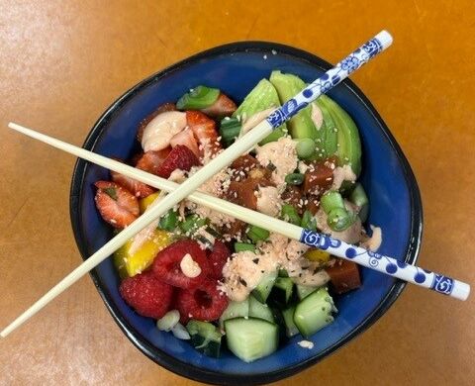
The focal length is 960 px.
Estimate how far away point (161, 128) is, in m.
0.485
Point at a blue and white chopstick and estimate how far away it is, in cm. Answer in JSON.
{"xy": [278, 226], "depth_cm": 43.7}
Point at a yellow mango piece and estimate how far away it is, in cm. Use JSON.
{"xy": [141, 254], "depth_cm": 46.4}
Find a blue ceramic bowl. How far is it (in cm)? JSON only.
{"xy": [237, 83], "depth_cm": 49.6}
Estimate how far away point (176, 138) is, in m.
0.483
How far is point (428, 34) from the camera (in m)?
0.539
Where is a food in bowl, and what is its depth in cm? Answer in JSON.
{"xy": [228, 249], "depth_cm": 46.8}
